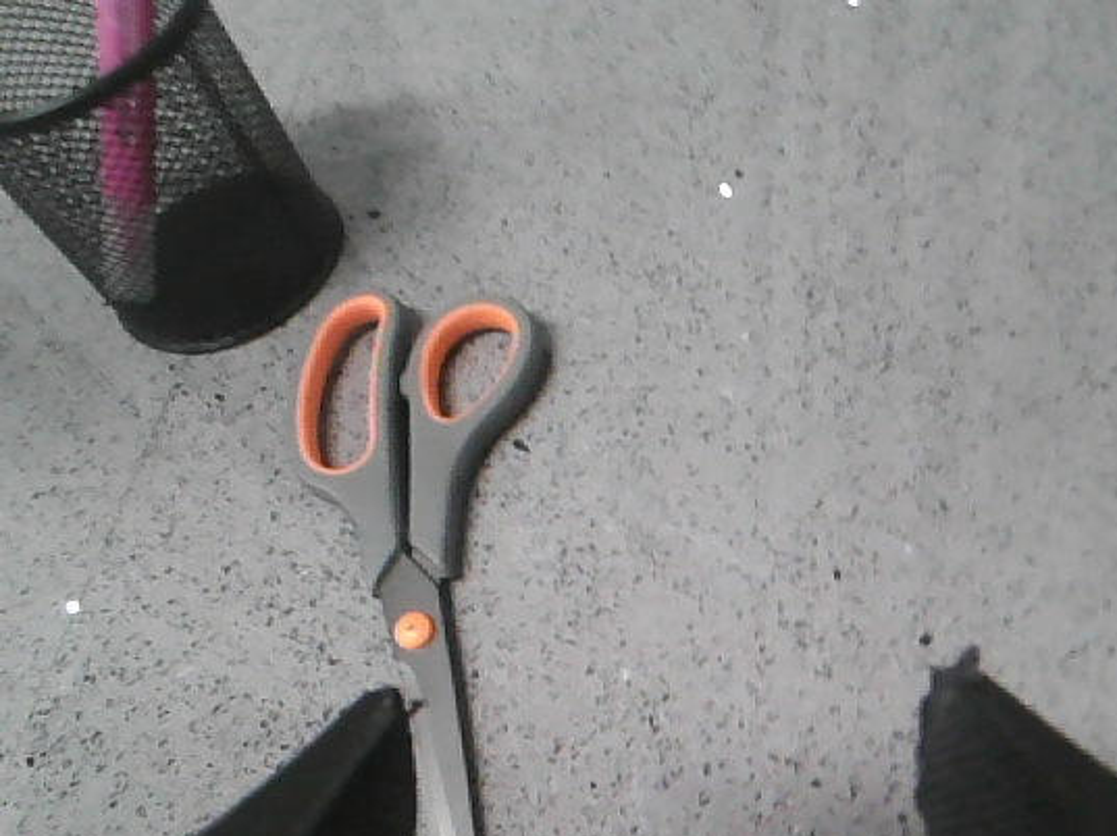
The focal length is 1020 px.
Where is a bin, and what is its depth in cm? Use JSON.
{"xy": [211, 231], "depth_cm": 31.9}
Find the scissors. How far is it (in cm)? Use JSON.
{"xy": [406, 523], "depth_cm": 28.2}
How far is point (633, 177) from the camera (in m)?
0.35
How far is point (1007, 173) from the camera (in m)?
0.32
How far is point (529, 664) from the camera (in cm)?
26.0
